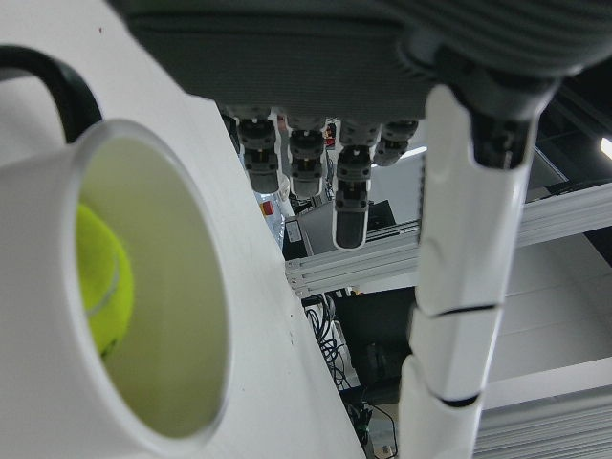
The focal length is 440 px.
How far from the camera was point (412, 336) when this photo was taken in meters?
0.098

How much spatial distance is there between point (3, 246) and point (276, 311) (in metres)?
0.511

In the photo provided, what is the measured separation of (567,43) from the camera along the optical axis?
6.0 centimetres

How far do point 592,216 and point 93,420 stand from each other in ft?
2.254

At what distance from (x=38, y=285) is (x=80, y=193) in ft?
0.233

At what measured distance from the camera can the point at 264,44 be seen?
0.261 feet

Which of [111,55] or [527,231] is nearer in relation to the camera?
[111,55]

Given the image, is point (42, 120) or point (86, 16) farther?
point (86, 16)

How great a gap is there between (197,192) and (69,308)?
0.095 m

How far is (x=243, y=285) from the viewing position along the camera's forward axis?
0.479m

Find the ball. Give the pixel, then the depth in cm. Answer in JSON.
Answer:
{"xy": [100, 287], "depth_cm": 15.2}

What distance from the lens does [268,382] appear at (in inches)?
18.82

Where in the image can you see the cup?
[182,316]

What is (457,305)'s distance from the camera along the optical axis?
0.286ft

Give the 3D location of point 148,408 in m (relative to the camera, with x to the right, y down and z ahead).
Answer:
(-0.055, 0.063, 0.154)

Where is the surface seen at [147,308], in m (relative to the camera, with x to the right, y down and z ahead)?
(-0.063, 0.032, 0.174)

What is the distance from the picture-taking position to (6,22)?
21.5 centimetres

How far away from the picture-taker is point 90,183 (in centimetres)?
15.6

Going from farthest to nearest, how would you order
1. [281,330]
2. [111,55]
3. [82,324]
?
[281,330] > [111,55] > [82,324]
